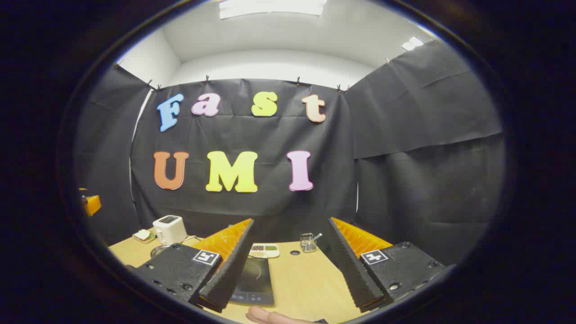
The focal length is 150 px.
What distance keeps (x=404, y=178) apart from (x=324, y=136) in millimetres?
671

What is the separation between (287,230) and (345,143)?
866 mm

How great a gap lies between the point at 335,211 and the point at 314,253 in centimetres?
45.2

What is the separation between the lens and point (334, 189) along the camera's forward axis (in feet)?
3.38

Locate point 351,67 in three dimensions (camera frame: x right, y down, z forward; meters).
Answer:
(1.077, -1.901, 1.762)

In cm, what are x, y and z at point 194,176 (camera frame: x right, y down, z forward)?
(-64.9, 8.5, 84.8)

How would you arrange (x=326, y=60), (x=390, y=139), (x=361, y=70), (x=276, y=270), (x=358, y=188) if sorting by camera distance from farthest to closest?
1. (x=361, y=70)
2. (x=326, y=60)
3. (x=358, y=188)
4. (x=390, y=139)
5. (x=276, y=270)

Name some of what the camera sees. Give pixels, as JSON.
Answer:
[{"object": "induction cooktop", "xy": [254, 279]}]

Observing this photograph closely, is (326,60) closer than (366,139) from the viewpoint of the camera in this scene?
No

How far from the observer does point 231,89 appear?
0.97 metres

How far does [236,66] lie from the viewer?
1389 millimetres

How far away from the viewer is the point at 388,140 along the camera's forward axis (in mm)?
735

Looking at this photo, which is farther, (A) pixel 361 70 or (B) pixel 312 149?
(A) pixel 361 70

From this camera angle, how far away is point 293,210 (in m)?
0.97

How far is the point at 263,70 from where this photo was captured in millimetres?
1147

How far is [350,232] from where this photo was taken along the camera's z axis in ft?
0.36

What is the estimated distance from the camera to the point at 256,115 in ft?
3.31

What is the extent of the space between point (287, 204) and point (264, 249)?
1.284ft
